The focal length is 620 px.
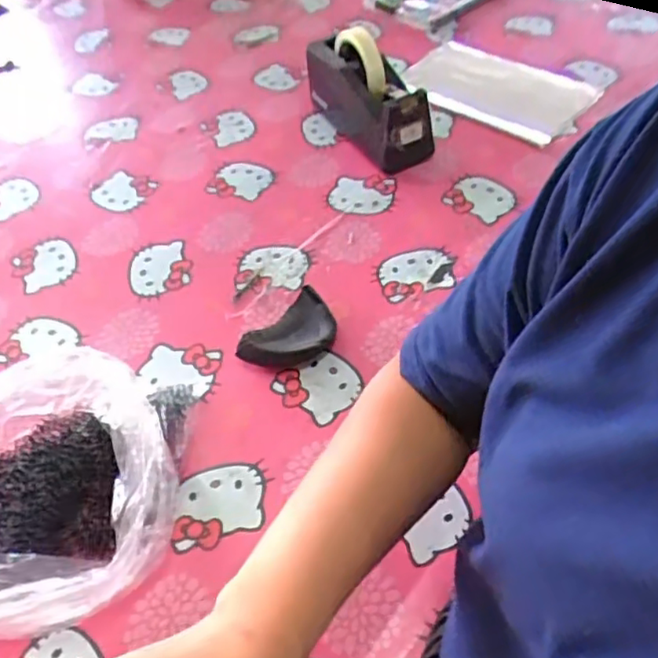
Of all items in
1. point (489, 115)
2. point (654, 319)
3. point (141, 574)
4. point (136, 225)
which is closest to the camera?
point (654, 319)

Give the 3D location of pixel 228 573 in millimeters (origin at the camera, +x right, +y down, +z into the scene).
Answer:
(-80, 196, 498)

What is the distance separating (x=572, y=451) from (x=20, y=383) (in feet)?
1.413

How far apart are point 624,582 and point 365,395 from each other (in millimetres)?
202

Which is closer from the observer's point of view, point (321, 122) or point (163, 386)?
point (163, 386)

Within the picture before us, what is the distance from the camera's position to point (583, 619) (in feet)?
0.785

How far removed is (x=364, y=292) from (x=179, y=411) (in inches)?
9.09

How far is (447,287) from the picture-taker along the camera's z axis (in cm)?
66.6

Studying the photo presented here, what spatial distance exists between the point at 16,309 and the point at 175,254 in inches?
7.16

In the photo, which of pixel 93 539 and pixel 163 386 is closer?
pixel 93 539

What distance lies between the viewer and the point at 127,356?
642 mm

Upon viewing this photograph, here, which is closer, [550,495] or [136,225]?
[550,495]

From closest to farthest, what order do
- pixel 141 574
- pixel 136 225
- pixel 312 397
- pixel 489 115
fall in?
pixel 141 574 → pixel 312 397 → pixel 136 225 → pixel 489 115

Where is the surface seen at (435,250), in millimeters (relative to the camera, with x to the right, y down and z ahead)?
(120, -89, 701)

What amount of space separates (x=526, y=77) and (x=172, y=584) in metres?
0.823

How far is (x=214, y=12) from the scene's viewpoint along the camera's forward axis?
1.083 meters

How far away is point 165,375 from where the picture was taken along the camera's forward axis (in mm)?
612

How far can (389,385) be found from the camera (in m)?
0.398

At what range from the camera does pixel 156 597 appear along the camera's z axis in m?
0.489

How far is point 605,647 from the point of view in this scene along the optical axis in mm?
230

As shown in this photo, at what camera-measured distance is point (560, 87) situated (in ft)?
2.916

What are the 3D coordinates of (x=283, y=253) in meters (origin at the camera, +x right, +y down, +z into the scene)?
(-0.052, -0.087, 0.715)

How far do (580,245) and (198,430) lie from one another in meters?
0.407
